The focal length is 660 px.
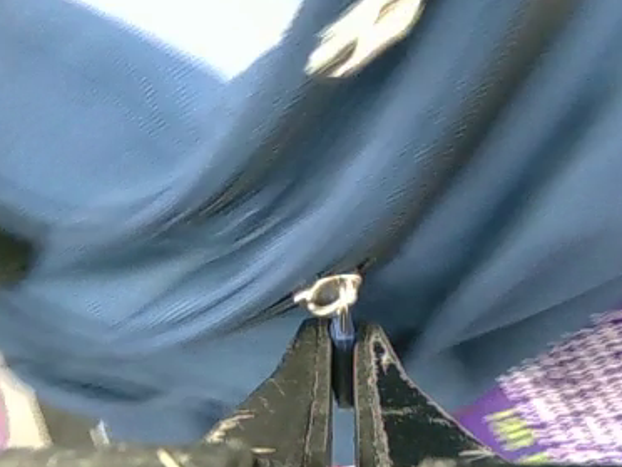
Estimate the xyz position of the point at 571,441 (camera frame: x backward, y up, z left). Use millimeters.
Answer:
(-185, -60, -76)

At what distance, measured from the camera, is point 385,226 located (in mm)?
126

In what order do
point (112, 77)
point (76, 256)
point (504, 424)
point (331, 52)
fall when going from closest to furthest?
point (331, 52) < point (112, 77) < point (76, 256) < point (504, 424)

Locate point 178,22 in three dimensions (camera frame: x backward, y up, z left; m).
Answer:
(-0.125, 0.039, 0.025)

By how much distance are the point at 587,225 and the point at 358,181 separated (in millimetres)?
46

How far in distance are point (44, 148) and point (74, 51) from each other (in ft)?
0.077

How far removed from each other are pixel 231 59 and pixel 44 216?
0.067 metres

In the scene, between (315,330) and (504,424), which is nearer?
(315,330)

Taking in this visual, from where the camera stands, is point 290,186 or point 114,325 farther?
point 114,325

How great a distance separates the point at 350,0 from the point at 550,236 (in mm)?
58

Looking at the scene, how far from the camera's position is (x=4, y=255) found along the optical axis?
0.555ft

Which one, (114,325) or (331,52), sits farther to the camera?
(114,325)

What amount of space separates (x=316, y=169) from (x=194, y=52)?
0.101ft

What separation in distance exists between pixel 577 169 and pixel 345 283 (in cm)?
4.9

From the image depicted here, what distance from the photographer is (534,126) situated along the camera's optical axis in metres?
0.123

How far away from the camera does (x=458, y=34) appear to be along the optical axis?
11.3 centimetres

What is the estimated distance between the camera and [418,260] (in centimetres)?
13.3

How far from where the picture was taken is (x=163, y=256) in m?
0.145

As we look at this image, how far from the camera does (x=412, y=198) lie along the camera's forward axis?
125 mm

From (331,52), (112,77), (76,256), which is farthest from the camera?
(76,256)

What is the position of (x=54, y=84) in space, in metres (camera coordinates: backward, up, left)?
(-0.145, 0.032, 0.055)

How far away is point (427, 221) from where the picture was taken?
0.130 m

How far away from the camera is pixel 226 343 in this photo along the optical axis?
15.4cm
